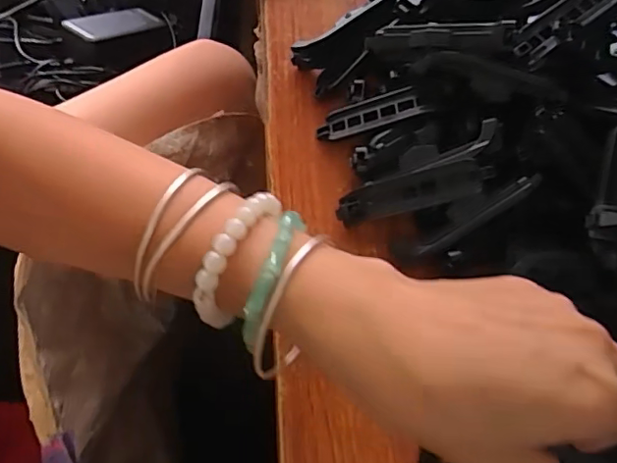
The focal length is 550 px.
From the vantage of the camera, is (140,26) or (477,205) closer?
(477,205)

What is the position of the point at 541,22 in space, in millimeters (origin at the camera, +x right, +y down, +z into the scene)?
(118, -106, 277)

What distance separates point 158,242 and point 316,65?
0.157 metres

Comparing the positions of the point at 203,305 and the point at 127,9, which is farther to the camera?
the point at 127,9

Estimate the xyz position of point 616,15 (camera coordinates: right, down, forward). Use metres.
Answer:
(0.157, -0.111, 0.280)

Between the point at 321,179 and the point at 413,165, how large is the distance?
51 mm

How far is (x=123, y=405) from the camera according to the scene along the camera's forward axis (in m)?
0.396

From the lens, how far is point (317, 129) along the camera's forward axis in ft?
0.988

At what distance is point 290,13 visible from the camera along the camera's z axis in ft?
1.097

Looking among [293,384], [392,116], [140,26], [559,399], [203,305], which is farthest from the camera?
[140,26]

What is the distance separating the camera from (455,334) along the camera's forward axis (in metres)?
0.183

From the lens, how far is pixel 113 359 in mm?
360

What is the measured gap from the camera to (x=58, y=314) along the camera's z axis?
0.346 m

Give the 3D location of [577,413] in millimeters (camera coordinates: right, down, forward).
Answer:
(84, 57, 172)

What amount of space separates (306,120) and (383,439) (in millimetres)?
171

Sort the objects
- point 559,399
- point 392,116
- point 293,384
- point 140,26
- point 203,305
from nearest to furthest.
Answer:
point 559,399
point 203,305
point 293,384
point 392,116
point 140,26

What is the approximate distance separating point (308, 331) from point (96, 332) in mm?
228

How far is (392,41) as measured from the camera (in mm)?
288

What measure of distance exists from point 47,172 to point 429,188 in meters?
0.169

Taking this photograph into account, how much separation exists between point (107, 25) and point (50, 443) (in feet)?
1.798

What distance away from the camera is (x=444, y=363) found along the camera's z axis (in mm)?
176

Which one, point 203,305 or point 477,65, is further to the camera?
point 477,65

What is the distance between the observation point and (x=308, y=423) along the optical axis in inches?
9.75
